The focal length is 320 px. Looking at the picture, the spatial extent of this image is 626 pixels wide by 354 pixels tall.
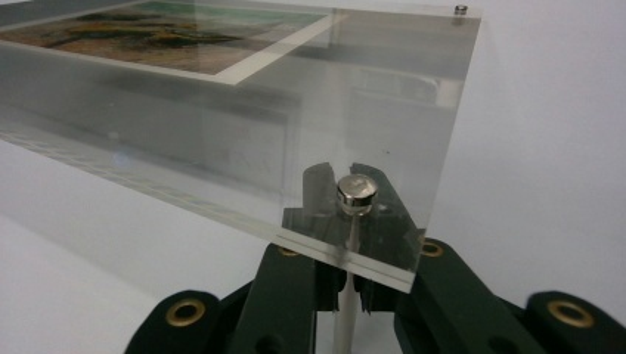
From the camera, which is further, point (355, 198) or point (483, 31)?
point (483, 31)

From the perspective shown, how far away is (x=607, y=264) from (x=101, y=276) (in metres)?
0.19

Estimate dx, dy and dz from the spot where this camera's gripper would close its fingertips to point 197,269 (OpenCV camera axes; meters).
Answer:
(-0.055, 0.031, 0.017)

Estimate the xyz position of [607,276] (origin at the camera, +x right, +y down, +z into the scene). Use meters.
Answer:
(0.102, 0.034, 0.110)

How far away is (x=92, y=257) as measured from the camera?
138 mm

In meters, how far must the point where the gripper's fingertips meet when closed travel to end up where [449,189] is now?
0.05

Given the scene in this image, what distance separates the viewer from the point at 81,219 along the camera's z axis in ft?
0.50

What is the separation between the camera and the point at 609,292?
107 millimetres

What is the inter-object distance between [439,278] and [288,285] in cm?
3.0

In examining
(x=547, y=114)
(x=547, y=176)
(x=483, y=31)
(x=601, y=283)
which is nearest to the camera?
(x=601, y=283)

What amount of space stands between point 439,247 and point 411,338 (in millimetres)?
22

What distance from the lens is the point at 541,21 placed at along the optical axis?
0.21m

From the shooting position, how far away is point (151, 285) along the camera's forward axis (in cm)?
12.7

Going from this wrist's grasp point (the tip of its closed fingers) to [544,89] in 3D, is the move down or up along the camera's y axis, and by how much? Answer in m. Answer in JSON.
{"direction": "up", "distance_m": 0.054}

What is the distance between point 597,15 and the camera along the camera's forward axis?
0.687 feet

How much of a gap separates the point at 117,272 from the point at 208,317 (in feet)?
0.33

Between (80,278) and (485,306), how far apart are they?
150mm

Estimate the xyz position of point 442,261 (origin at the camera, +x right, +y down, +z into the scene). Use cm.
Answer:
(2.8, 1.8, 6.9)

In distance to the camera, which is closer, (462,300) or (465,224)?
(462,300)

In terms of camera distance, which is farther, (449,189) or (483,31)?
(483,31)

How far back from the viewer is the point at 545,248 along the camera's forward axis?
0.388 ft

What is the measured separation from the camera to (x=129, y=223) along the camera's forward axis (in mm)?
148

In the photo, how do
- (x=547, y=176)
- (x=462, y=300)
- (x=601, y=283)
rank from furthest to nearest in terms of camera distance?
(x=547, y=176), (x=601, y=283), (x=462, y=300)

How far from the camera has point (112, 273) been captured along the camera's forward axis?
132 millimetres

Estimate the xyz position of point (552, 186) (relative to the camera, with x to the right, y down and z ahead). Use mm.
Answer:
(101, 4, 134)

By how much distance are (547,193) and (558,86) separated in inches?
3.04

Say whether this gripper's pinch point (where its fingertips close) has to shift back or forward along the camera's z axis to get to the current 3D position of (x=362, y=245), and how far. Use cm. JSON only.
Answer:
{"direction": "back", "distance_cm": 4.0}
